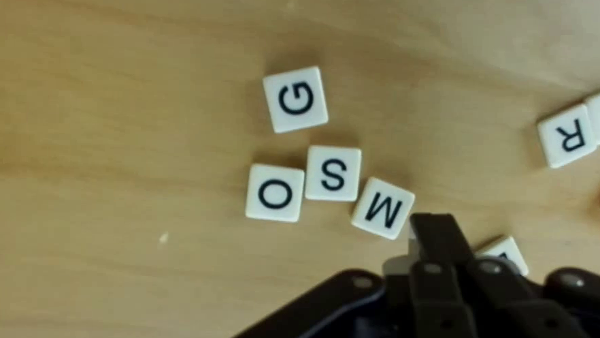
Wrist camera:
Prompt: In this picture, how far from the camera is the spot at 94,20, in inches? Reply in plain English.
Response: The range from the camera to the spot at 94,20 is 6 inches.

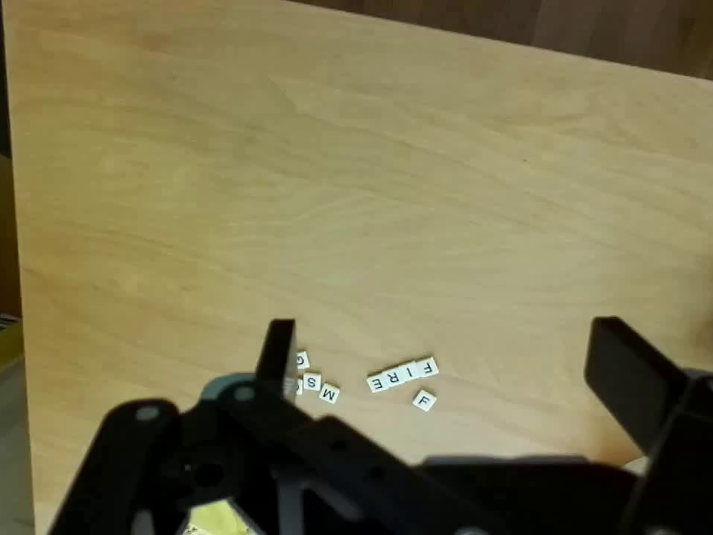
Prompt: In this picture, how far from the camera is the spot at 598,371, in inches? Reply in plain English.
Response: The range from the camera to the spot at 598,371 is 6 inches.

